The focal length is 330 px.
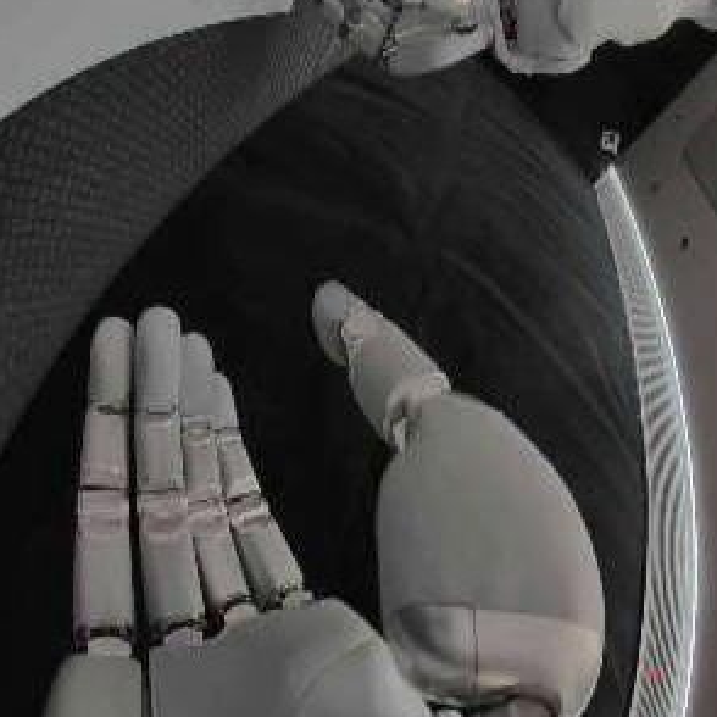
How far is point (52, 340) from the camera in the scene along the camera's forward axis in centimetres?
18.8

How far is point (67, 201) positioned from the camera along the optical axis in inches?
6.06

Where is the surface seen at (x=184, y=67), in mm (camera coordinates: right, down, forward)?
(-130, -195, 207)

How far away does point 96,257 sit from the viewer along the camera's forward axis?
21.2 cm

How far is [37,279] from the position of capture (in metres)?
0.151

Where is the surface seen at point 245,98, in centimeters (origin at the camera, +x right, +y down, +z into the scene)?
(-12.3, -24.9, 33.3)

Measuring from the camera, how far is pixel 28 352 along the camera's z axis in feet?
0.529

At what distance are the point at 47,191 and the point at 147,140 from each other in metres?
0.100

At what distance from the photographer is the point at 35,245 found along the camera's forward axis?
0.454 ft

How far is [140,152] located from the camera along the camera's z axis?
21.0 centimetres

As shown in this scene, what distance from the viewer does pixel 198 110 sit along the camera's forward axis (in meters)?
0.261

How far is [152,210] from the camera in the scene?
0.269m

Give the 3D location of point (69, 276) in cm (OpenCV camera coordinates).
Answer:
(-21.3, -5.8, 18.5)
